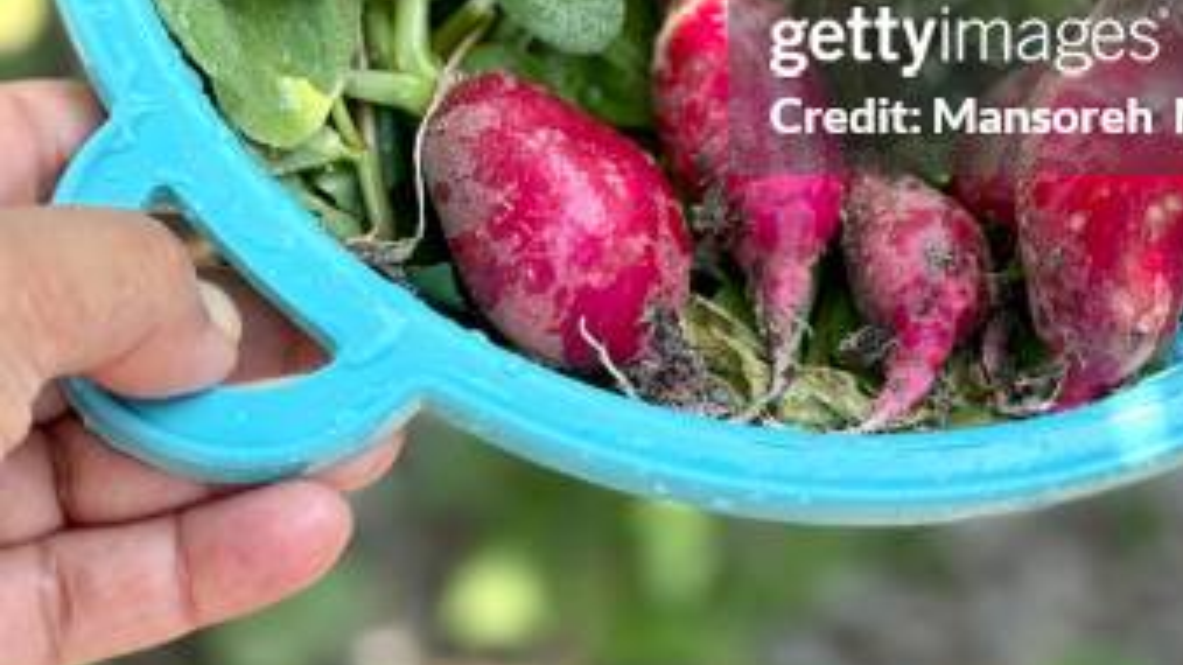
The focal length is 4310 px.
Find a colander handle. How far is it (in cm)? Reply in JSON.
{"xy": [246, 407], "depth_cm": 55.1}
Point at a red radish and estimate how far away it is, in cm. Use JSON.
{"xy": [1139, 176], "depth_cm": 56.5}
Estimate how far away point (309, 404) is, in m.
0.548
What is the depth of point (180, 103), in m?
0.553
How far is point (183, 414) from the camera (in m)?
0.552
